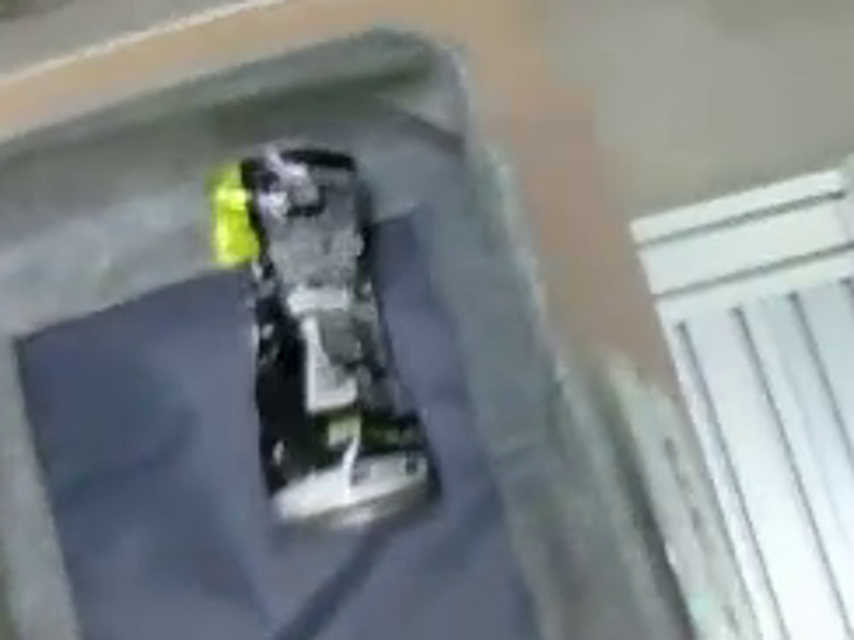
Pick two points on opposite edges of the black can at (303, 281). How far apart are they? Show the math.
True size ≈ 13.2 cm
Edges: (272, 147), (360, 522)
Size in the image = √((360 - 272)² + (522 - 147)²) = 385 px
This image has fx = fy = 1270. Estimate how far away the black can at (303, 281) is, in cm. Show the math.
Depth = focal length × true size / size in the image = 1270 × 13.2 / 385 = 43.5 cm
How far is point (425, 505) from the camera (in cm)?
44.6
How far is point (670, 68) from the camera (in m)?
1.536
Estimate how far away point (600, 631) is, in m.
0.430
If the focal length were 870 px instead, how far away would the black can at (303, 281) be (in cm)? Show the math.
Depth = focal length × true size / size in the image = 870 × 13.2 / 385 = 29.8 cm
